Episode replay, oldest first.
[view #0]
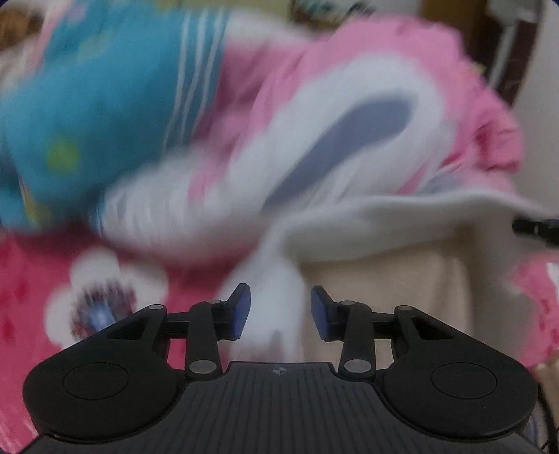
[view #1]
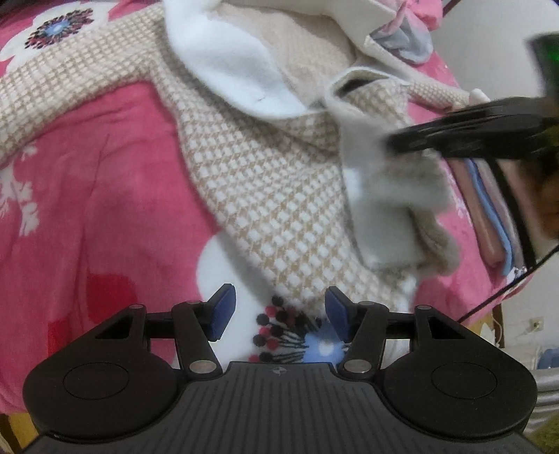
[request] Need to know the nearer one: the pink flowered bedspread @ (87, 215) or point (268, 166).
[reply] The pink flowered bedspread @ (87, 215).
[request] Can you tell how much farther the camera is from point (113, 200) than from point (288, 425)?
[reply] I'd say 12.9 centimeters.
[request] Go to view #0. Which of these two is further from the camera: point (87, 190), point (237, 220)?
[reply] Point (87, 190) is the more distant one.
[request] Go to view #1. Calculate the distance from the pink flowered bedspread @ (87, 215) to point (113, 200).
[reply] Roughly 2.5 centimeters in a straight line.
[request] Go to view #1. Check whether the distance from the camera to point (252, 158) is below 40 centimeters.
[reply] Yes
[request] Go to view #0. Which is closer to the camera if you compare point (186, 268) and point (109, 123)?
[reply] Point (109, 123).
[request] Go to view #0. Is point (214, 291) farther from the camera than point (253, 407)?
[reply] Yes
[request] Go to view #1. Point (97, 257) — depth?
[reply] Somewhere near 15.5 centimeters.
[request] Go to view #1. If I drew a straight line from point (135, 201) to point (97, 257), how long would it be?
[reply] Straight line: 5.4 centimeters.
